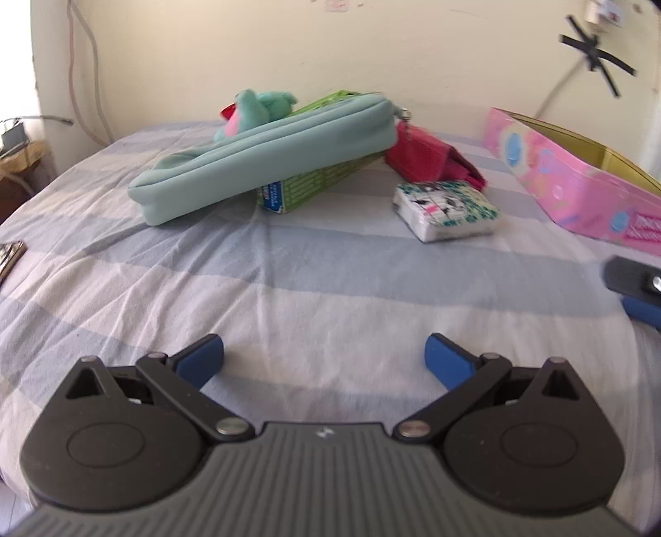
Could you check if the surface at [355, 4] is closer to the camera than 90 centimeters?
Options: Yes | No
Yes
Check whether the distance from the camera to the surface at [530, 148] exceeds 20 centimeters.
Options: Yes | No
Yes
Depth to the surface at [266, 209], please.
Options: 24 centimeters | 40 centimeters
24 centimeters
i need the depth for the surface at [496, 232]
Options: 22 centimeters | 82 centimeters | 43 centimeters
22 centimeters
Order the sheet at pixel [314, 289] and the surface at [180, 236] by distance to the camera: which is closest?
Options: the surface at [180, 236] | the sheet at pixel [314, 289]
the sheet at pixel [314, 289]
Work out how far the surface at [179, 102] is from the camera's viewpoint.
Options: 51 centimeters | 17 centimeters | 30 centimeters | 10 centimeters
51 centimeters
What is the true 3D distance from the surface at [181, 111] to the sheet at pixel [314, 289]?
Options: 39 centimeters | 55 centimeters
55 centimeters
